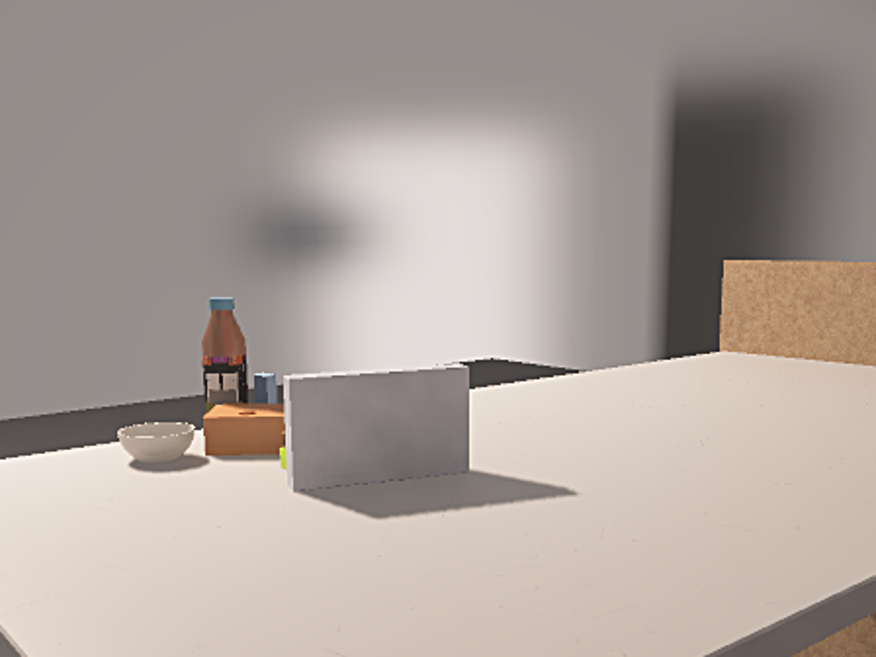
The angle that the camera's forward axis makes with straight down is 84°.
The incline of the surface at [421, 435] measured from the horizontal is 90°.
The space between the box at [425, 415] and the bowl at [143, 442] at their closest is 0.160 m.
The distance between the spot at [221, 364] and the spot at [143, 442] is 0.165 m.
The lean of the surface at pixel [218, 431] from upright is 0°.
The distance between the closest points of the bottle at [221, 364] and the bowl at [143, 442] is 0.068 m.
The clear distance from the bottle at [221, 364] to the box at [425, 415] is 0.241 m.
